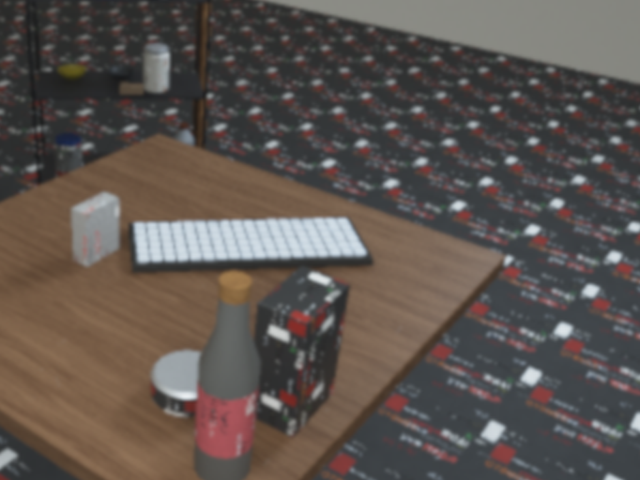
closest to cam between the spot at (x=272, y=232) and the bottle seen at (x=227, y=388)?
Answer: bottle seen at (x=227, y=388)
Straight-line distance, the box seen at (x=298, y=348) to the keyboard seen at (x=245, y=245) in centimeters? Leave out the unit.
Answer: 40.2
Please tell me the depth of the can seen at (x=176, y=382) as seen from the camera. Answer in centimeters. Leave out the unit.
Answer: 90.0
